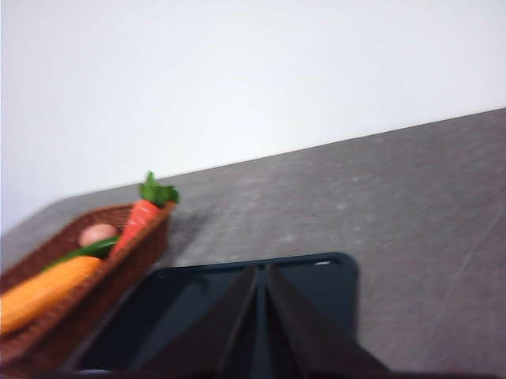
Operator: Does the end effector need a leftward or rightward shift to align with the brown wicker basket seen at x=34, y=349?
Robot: left
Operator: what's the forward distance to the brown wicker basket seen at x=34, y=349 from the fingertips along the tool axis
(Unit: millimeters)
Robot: 150
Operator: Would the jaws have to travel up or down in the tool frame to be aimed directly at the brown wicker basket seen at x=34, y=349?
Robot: down
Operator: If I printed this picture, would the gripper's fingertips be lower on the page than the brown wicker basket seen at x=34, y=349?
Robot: no
